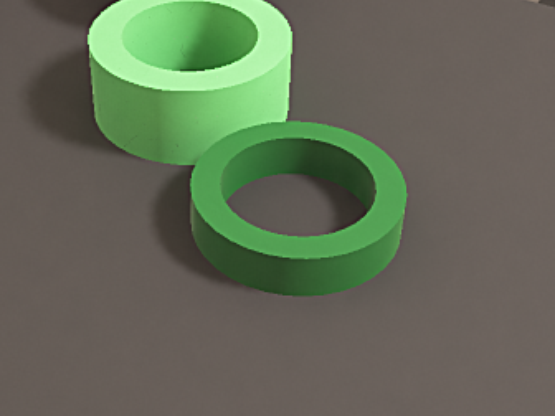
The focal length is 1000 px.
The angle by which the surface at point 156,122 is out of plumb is 0°.
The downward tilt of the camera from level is 41°.
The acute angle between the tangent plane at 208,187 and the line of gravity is 90°.
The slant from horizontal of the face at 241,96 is 90°.
